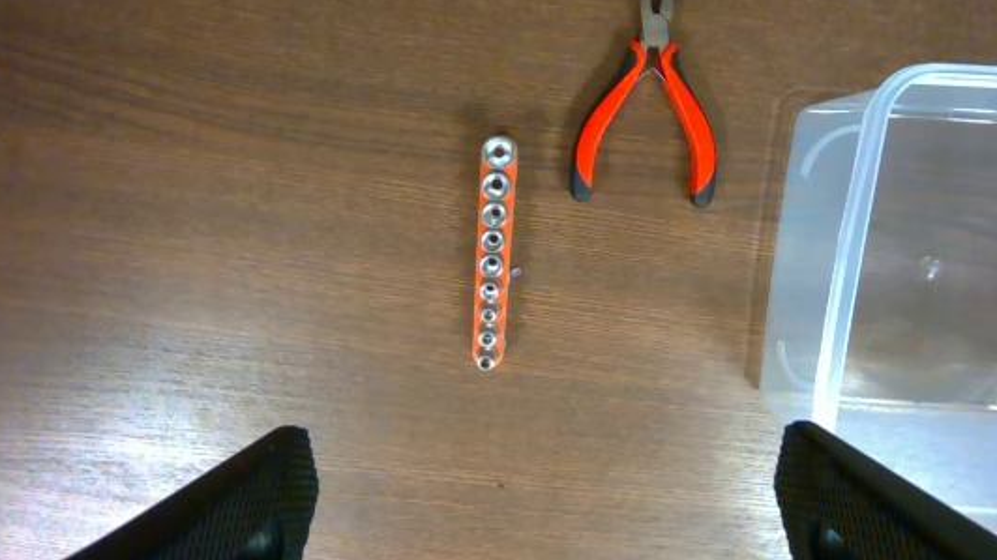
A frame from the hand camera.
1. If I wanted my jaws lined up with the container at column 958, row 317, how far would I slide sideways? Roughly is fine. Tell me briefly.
About 224 mm right, I think.
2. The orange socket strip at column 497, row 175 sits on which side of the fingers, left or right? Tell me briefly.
Should be left.
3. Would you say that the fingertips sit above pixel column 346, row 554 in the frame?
Yes.
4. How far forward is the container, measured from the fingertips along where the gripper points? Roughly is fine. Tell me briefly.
209 mm forward.
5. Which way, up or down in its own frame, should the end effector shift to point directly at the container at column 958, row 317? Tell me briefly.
Go down.
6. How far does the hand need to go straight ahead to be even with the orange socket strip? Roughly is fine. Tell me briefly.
Approx. 210 mm.
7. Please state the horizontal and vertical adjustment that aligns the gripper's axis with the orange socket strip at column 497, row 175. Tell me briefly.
Move the gripper 26 mm left and 30 mm down.
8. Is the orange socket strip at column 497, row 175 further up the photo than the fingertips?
Yes.
